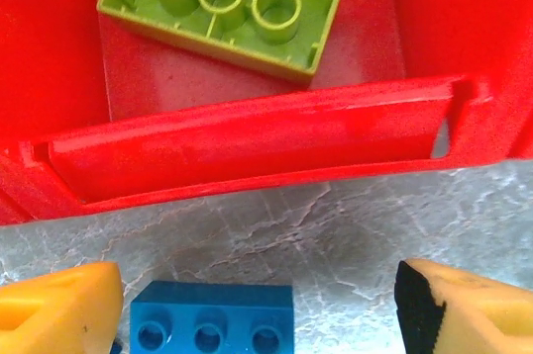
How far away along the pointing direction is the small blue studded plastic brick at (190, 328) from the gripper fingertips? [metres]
Around 0.007 m to go.
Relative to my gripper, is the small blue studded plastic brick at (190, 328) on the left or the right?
Left, no doubt.
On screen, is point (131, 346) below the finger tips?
Yes.
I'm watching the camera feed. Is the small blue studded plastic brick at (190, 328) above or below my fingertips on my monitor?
In the picture, the small blue studded plastic brick at (190, 328) is below the fingertips.
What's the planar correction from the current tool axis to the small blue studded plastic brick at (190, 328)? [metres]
Go 0.017 m to the left and 0.026 m down.
